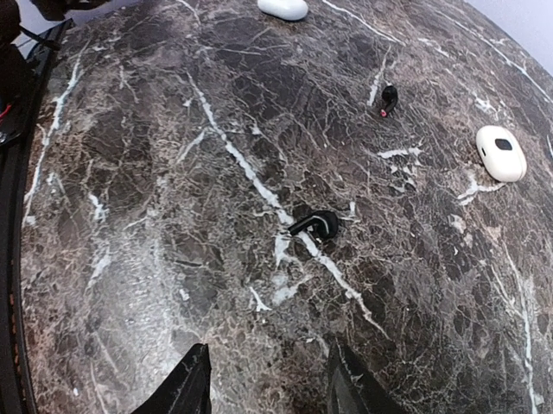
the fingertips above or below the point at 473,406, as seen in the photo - Above.
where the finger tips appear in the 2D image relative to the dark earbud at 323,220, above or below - Below.
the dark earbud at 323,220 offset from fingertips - Right: 3 cm, then up: 0 cm, then forward: 9 cm.
